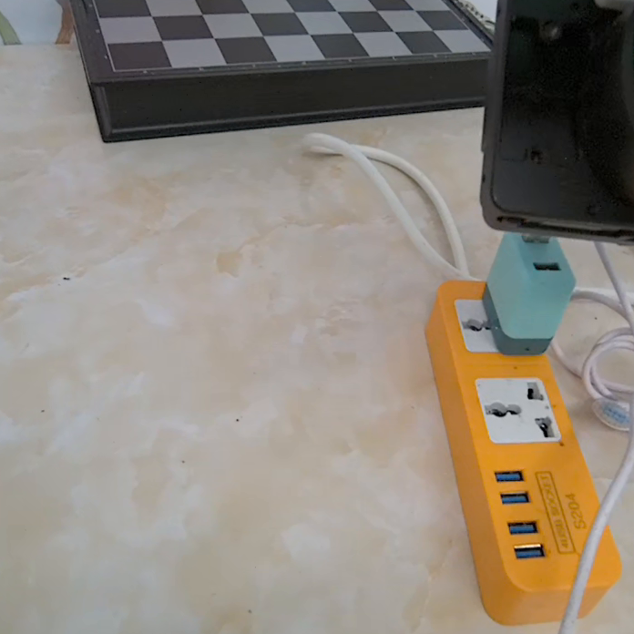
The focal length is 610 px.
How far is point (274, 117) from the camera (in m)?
0.445
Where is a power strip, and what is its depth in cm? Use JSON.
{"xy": [526, 490], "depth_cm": 25.1}
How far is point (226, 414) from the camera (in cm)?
28.6
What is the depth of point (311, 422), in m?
0.291
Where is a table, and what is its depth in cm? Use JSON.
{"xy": [107, 303], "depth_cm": 31.7}
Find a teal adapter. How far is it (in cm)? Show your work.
Pixel: (526, 303)
Endpoints: (487, 282), (565, 308)
Apparent size = √((565 − 487)² + (308 − 282)²) = 82 px
True size ≈ 4.0 cm
Distance = focal length × true size / apparent size = 610 × 4.0 / 82 = 29.8 cm
